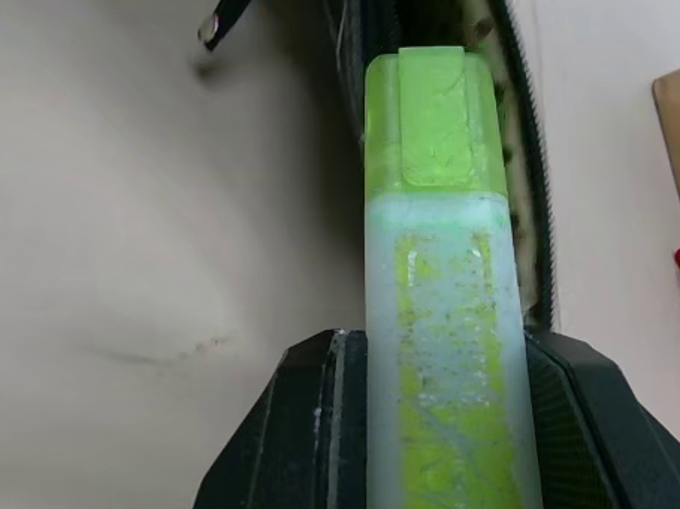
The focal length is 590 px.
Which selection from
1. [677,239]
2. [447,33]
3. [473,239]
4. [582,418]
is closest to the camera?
[582,418]

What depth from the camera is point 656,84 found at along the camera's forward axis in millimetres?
513

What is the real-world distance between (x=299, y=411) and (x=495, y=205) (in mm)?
45

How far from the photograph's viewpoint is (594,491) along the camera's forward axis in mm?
59

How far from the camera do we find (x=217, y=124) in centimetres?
19.4

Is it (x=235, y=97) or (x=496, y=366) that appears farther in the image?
(x=235, y=97)

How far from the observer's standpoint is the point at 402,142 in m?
0.096

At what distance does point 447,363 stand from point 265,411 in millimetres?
26

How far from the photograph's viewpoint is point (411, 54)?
102 millimetres

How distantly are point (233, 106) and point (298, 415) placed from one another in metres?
0.150

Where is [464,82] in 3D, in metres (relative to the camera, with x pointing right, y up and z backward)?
(0.021, 0.028, -0.098)

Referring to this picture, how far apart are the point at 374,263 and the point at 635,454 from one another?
47 mm

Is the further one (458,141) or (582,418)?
(458,141)

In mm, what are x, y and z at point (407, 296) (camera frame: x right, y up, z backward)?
(10, -6, -86)

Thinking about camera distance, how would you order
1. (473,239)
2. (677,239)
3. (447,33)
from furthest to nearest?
(677,239) > (447,33) > (473,239)

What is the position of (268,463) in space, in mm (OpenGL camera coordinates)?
(-8, -22, -62)

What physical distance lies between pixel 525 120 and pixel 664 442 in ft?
0.294

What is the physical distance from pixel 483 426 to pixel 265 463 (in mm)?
30

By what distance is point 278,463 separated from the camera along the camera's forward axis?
0.062m

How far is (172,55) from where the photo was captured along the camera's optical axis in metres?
0.191

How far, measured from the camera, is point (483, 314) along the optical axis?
84 millimetres

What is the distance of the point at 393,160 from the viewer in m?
0.095

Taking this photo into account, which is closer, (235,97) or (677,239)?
(235,97)
